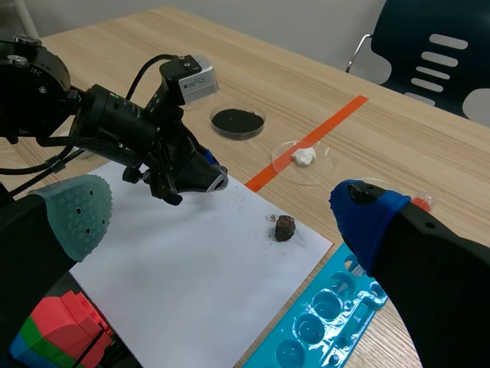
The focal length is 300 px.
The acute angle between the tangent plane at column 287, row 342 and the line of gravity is 72°.
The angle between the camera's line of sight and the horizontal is 47°.
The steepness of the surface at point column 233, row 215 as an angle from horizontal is 1°.
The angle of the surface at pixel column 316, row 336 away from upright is 79°.
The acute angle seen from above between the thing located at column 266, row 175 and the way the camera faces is 41°.
